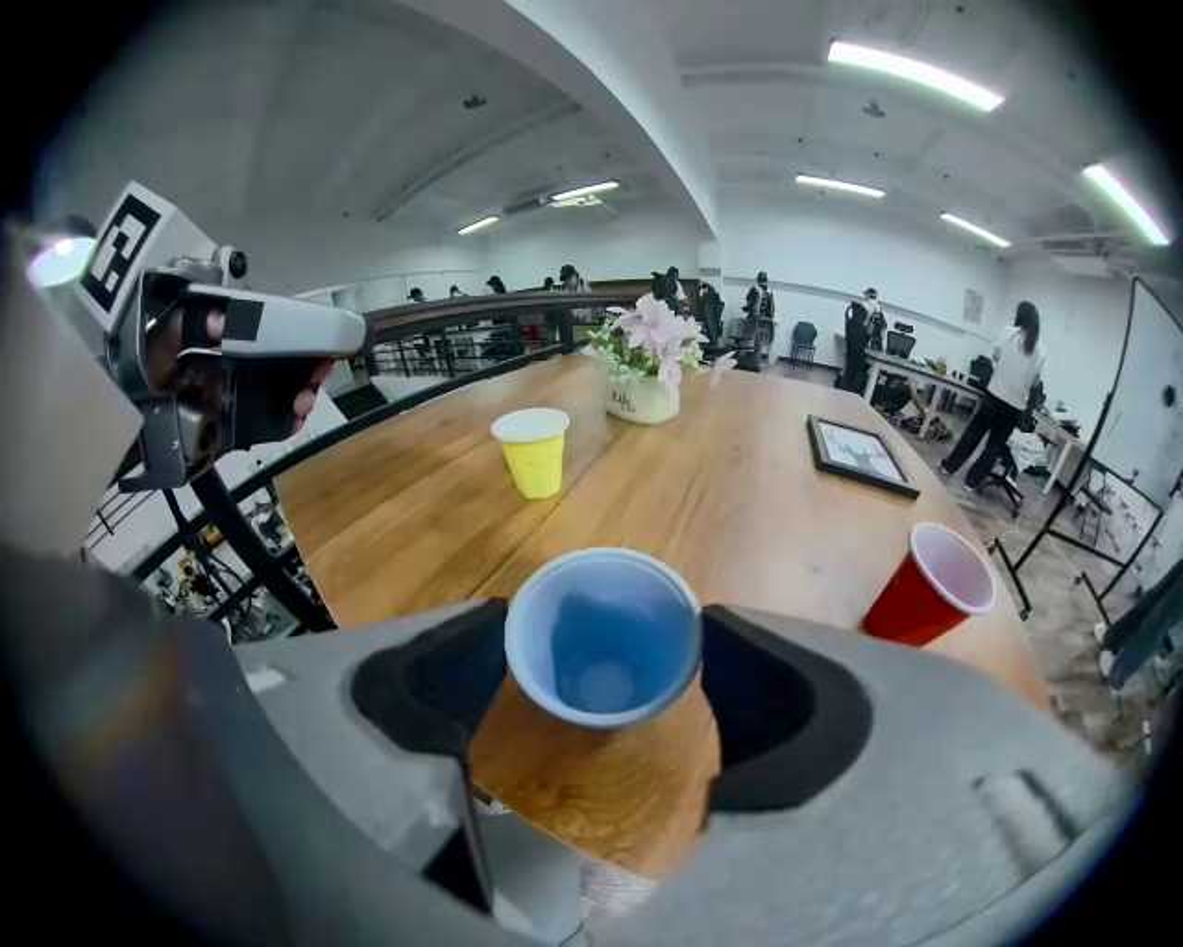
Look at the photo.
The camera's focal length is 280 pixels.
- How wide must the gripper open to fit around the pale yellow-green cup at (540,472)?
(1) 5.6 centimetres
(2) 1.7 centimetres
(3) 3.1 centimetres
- 1
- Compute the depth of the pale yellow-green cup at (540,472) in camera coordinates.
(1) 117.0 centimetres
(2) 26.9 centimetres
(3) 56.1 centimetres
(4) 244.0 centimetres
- 2
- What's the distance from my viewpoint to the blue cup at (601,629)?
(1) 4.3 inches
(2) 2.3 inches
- 1
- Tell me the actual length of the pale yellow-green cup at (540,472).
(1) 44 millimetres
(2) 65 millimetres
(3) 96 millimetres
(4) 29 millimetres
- 3
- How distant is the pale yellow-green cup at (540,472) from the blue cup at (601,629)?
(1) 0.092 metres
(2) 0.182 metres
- 2
